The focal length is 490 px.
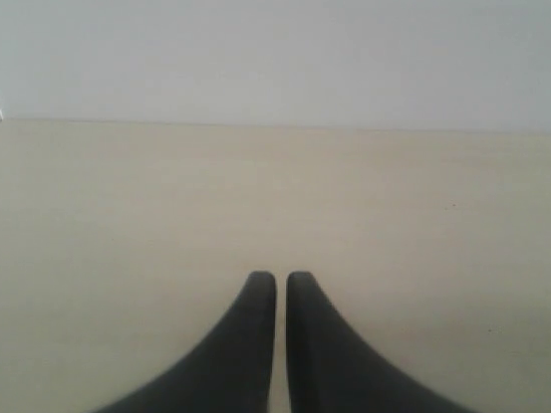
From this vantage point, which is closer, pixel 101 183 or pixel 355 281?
pixel 355 281

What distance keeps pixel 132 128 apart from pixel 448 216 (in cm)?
44.6

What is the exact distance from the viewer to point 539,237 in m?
0.467

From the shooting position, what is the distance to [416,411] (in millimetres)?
57

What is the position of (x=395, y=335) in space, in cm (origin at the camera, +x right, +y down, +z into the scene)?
(8.8, 9.6, 36.5)

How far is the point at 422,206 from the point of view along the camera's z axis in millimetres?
514

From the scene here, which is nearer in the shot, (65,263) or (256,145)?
(65,263)

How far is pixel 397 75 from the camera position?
0.637 meters

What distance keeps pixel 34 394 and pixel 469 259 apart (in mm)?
357

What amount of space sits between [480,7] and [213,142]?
0.370 m

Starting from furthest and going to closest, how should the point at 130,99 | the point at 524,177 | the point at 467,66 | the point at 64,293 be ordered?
1. the point at 130,99
2. the point at 467,66
3. the point at 524,177
4. the point at 64,293

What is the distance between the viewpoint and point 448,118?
66.7 centimetres

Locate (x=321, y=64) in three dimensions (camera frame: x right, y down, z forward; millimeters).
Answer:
(60, -186, 636)

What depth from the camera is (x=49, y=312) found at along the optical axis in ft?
1.294

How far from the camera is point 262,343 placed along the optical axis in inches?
3.18

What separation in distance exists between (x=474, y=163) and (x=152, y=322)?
0.424 metres

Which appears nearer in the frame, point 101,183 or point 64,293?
point 64,293

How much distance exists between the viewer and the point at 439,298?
1.307 ft

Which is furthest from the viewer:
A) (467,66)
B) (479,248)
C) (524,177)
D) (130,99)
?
(130,99)

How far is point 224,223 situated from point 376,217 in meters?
0.154

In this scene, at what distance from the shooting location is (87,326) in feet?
1.250

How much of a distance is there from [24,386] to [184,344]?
0.348ft

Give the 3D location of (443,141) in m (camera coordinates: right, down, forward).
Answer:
(0.226, -0.087, 0.653)
